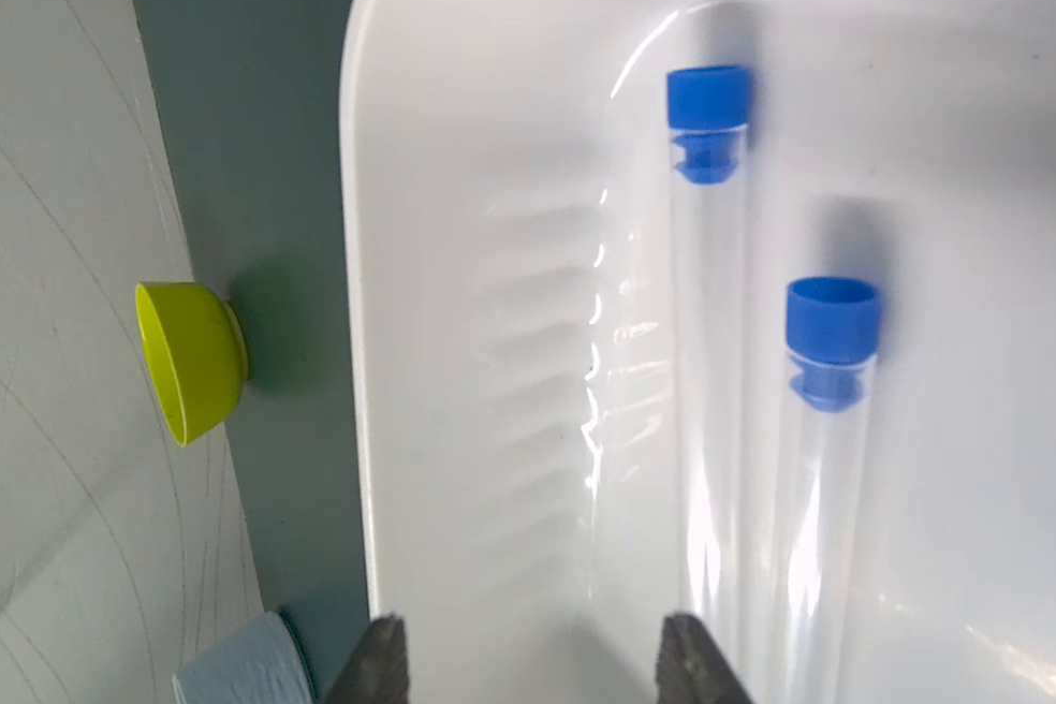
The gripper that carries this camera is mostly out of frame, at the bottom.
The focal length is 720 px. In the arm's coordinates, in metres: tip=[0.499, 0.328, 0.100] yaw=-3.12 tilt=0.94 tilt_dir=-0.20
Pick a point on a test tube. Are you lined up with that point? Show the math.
Test tube: pixel (835, 309)
Where the gripper would land if it went straight down: (862, 452)
Offset right in the image ≈ -0.001 m
Offset up in the image ≈ 0.030 m
Image right, in the arm's axes = (cos(yaw), sin(yaw)) = (cos(-3.12), sin(-3.12)) = (-1.000, -0.022)
Image up, in the arm's axes = (-sin(yaw), cos(yaw)) = (0.022, -1.000)
Move = offset right · image right + offset up · image up = -0.001 · (-1.000, -0.022) + 0.030 · (0.022, -1.000) = (0.002, -0.030) m
New position = tip + move = (0.499, 0.328) + (0.002, -0.030) = (0.501, 0.298) m
Length of the move = √(0.002² + (-0.030)²) = 0.030 m
Lined up (within 0.02 m)? 0.030 ≥ 0.02, so no
